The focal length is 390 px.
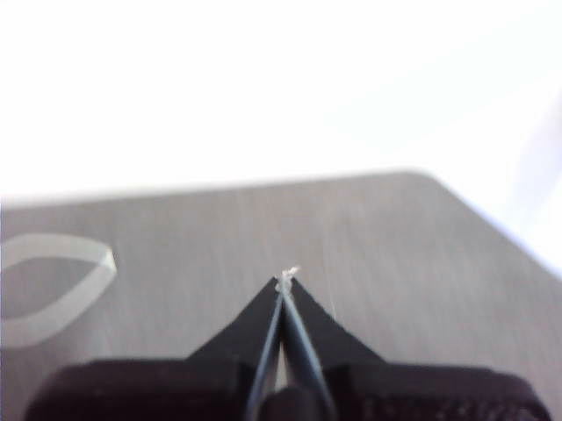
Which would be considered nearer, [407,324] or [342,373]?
[342,373]

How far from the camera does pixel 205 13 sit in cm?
59.2

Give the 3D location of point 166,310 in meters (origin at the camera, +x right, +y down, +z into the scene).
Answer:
(-0.140, 0.116, 0.456)

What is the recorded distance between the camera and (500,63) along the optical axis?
70.9 cm

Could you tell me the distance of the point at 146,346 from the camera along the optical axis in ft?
1.344

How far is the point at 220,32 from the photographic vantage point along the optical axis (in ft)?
1.997

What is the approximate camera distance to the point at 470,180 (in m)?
0.831

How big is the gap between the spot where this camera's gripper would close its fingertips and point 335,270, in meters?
0.402

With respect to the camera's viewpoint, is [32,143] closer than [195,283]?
No

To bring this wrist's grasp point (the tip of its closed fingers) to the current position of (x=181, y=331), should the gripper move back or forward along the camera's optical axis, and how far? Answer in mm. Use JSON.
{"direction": "forward", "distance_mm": 305}

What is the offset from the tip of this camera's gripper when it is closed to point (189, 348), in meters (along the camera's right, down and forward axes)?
(-0.102, 0.114, 0.285)

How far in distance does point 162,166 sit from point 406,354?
19.96 inches

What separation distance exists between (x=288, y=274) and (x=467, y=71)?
19.76 inches

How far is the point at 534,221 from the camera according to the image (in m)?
0.917

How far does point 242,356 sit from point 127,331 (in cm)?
39.8

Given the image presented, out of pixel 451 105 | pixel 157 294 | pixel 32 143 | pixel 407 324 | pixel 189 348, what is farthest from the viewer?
pixel 451 105

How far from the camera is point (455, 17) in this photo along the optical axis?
2.146 ft

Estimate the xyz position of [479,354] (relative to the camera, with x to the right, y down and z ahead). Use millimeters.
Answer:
(194, 148, 402)

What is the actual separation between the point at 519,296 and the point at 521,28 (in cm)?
48.1

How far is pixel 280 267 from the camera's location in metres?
0.524

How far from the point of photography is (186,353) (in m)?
0.403

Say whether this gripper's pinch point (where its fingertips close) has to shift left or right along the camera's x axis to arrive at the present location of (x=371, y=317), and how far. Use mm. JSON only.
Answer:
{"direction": "right", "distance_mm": 94}

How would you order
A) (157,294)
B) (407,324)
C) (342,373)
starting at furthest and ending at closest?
(157,294), (407,324), (342,373)

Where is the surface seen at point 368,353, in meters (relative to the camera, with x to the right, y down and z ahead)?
(0.017, 0.031, 0.085)

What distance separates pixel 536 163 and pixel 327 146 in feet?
1.521

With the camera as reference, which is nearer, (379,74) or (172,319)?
(172,319)

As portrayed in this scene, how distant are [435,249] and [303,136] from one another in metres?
0.306
